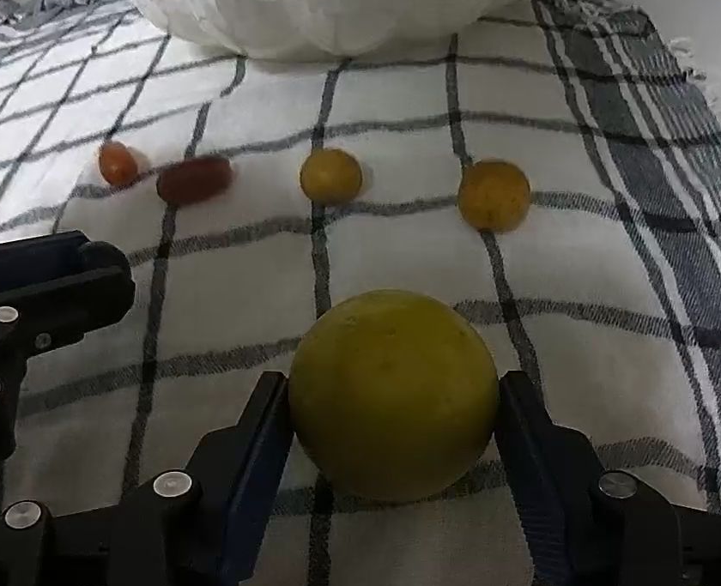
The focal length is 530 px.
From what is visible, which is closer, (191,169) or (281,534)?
(281,534)

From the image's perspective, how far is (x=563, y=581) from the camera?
6.4 cm

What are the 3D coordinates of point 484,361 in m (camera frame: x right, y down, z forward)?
(0.025, 0.014, 0.106)

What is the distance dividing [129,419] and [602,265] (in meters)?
0.166

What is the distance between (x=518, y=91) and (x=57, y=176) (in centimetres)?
23.6

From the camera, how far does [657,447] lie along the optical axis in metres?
0.130

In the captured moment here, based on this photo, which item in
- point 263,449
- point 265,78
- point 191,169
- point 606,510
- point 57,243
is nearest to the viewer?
point 606,510

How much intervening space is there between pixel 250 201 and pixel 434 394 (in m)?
0.135

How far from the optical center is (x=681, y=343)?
0.149 meters

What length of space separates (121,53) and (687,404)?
0.369 m

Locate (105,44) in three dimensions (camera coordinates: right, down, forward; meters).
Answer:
(-0.188, -0.174, 0.320)

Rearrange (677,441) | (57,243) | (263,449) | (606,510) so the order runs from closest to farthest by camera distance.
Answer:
(606,510) < (263,449) < (677,441) < (57,243)

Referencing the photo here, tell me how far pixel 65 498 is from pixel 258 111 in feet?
0.621

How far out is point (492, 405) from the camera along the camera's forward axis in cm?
10.4

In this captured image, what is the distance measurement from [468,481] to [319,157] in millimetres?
125

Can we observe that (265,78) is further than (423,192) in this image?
Yes

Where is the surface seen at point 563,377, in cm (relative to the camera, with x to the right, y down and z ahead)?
(6.0, 2.6, 14.8)

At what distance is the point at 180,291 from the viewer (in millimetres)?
182

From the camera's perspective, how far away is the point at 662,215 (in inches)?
7.10

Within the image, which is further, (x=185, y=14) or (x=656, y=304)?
(x=185, y=14)

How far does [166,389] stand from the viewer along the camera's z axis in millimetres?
160

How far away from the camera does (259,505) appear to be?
86 mm

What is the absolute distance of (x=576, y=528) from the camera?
6.8 cm
